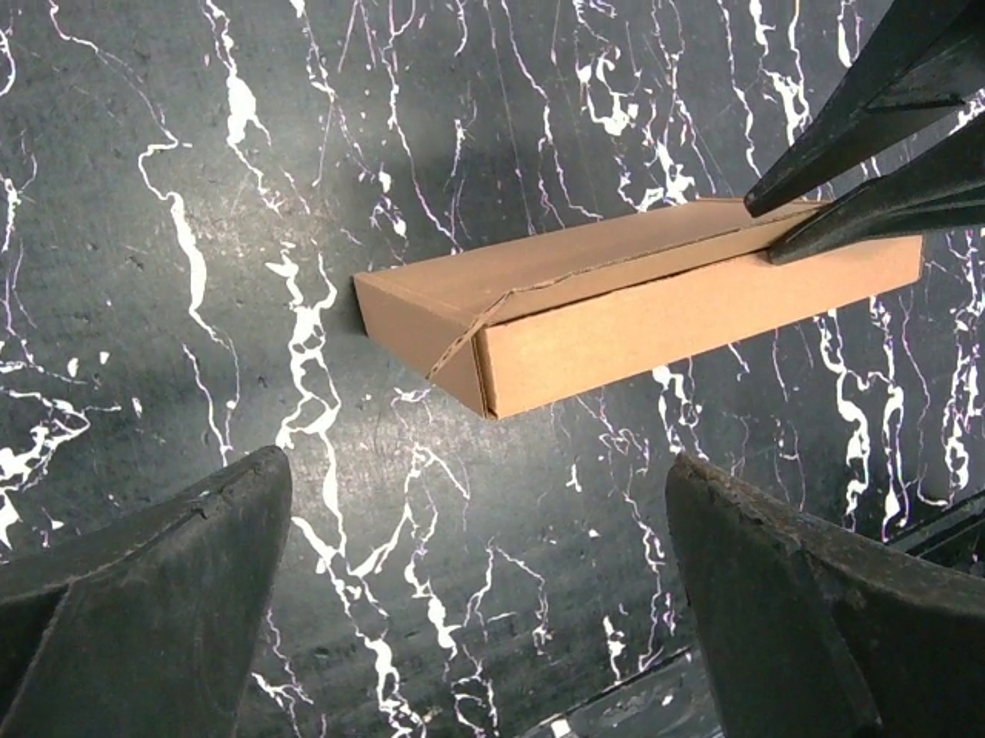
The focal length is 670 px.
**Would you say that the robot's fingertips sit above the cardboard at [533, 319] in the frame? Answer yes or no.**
No.

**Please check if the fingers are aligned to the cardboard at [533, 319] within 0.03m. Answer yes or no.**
Yes.

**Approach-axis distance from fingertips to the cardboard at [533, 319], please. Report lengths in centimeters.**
5.4cm.

